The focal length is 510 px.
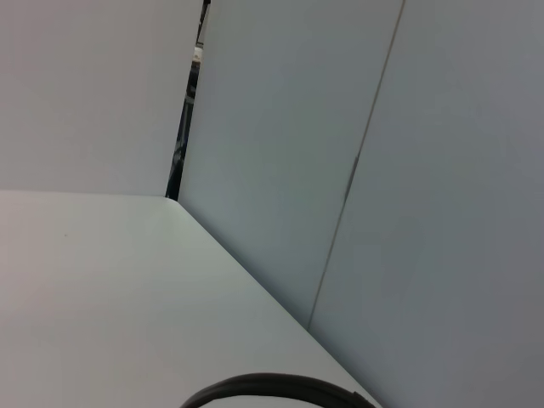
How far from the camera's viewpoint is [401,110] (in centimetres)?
48.7

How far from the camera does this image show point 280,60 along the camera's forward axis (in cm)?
64.7

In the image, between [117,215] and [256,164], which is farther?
[117,215]

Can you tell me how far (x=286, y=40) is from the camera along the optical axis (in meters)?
0.637

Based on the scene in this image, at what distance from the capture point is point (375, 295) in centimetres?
51.3

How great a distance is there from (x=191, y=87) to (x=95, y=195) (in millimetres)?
233

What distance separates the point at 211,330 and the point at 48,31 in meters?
0.451

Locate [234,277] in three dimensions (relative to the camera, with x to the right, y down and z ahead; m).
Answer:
(-0.056, 0.094, 0.665)

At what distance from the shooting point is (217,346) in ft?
1.686

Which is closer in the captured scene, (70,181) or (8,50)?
(8,50)

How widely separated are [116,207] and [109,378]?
1.311 ft

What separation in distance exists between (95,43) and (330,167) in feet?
1.278

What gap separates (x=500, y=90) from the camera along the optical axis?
405mm

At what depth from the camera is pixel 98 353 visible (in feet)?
1.502

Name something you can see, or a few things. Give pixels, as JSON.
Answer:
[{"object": "handle", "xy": [280, 383]}]

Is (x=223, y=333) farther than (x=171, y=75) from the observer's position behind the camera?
No

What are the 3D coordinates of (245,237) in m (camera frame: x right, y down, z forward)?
(-0.045, 0.045, 0.716)

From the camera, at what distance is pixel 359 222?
1.746ft
